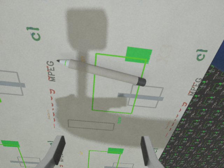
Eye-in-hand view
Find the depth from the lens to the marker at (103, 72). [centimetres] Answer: 19.3
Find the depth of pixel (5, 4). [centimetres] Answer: 15.9
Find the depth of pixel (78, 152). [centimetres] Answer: 31.2
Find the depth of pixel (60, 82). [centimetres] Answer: 21.5
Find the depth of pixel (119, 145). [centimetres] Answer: 30.1
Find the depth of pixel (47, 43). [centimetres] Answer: 18.3
